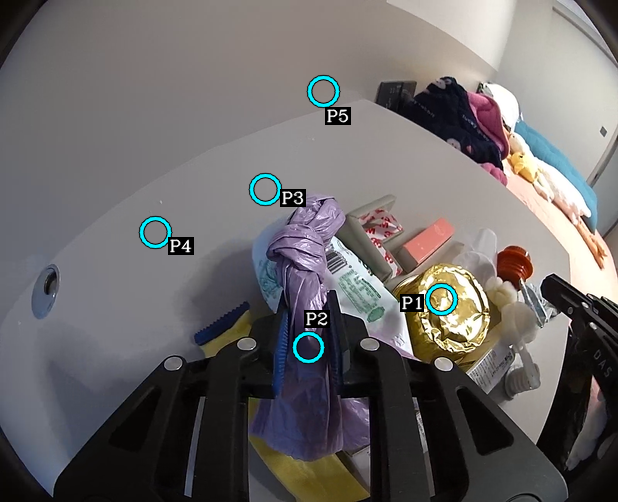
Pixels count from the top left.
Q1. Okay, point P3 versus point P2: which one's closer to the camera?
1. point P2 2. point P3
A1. 1

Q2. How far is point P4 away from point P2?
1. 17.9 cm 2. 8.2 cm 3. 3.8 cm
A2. 1

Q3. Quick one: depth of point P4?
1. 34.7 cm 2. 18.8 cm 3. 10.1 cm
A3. 2

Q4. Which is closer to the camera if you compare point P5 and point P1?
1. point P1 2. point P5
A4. 1

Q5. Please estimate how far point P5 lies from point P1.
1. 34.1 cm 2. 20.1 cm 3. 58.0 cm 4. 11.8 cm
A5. 1

